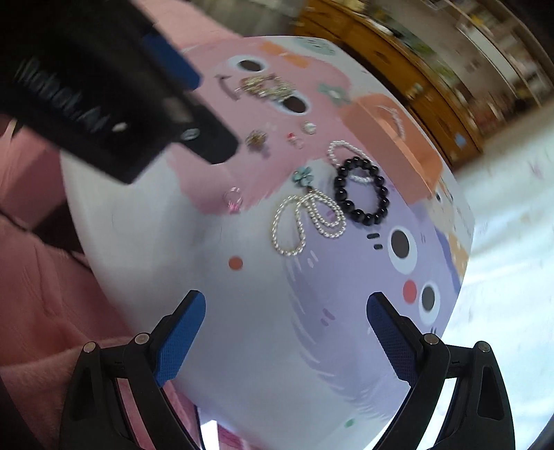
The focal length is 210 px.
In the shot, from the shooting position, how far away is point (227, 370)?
158 mm

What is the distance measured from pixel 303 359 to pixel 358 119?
0.317m

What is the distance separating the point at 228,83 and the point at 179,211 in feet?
0.670

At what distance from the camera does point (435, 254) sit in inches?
11.52

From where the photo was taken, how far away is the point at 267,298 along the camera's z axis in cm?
18.7

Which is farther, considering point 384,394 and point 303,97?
point 303,97

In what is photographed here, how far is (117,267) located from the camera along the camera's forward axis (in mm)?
146

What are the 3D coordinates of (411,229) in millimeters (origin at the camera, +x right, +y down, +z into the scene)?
(188, -12, 281)

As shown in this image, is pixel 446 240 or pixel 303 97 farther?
pixel 446 240

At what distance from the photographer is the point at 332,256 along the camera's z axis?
0.221 m

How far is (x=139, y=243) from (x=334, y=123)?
0.976 feet

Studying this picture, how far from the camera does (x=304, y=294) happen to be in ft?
0.655

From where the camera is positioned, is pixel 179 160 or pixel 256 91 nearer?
pixel 179 160

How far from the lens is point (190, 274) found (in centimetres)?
17.0

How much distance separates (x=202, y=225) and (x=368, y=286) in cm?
18.9

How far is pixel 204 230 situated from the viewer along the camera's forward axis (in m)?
0.183

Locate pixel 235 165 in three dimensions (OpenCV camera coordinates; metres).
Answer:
(-0.053, -0.076, 0.209)

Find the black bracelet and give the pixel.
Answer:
[362,193]
